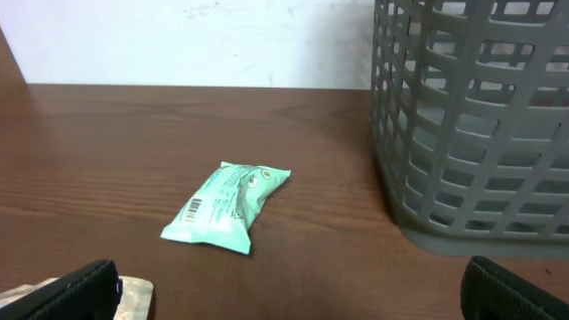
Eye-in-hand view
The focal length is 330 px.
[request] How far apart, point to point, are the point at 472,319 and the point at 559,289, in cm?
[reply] 28.0 centimeters
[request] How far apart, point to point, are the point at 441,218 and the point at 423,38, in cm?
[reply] 15.1 centimeters
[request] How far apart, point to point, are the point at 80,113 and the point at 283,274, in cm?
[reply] 45.7 centimeters
